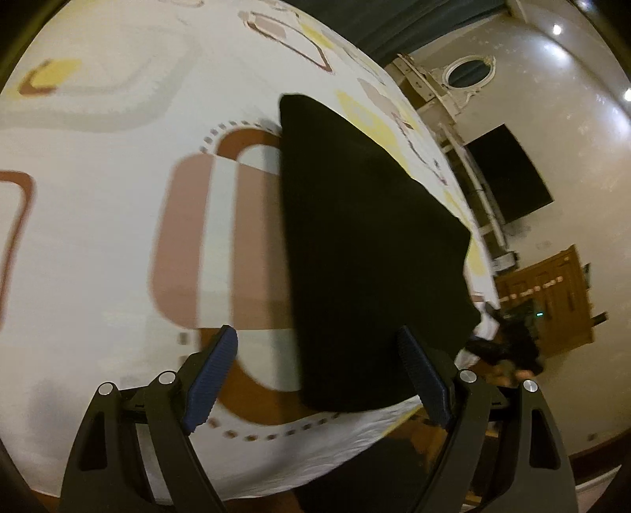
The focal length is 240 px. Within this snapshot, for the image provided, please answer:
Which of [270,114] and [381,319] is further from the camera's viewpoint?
[270,114]

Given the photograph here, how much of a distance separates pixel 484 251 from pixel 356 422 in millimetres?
913

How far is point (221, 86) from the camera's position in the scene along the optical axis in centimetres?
17.5

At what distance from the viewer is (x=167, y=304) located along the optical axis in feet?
0.322

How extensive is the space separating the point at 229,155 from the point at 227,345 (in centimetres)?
13.0

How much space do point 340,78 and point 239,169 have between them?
465mm

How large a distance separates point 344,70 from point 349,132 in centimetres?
50.2

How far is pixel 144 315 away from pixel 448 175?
99.4cm

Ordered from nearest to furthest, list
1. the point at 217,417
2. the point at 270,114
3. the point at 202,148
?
1. the point at 217,417
2. the point at 202,148
3. the point at 270,114

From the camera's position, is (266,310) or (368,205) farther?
(368,205)

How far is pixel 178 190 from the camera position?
0.394 ft

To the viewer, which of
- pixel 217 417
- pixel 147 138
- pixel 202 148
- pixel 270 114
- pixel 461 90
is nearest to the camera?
pixel 217 417

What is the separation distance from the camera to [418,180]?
0.453m

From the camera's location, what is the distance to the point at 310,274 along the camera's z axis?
143mm

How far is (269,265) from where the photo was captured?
14.7 centimetres

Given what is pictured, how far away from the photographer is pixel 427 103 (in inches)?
71.28

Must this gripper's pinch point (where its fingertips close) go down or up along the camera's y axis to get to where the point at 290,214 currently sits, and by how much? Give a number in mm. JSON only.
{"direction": "up", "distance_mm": 67}

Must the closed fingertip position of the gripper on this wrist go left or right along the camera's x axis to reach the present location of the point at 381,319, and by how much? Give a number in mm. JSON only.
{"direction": "right", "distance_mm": 39}

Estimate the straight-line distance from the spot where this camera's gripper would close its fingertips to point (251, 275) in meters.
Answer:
0.047

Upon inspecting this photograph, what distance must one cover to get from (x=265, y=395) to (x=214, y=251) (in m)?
0.083

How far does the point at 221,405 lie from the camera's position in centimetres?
9.6

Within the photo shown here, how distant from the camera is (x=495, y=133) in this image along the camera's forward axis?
149.2 cm

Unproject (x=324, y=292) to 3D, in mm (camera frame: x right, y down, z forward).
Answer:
(4, 17, 139)

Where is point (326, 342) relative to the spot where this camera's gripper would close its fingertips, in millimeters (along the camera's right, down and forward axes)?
(5, 10, 0)

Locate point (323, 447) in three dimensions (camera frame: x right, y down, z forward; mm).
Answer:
(4, 117, 121)

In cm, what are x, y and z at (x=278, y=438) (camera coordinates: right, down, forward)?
(-2.2, 9.6, 10.6)

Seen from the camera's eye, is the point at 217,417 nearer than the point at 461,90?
Yes
